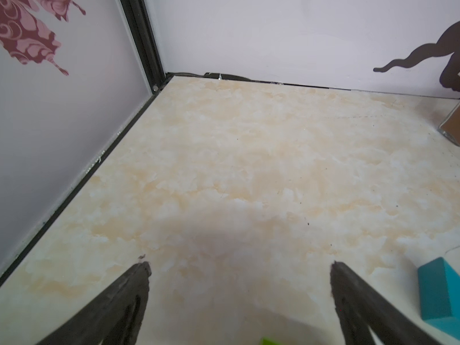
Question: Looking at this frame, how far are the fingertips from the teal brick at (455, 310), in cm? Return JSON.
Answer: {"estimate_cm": 15.7}

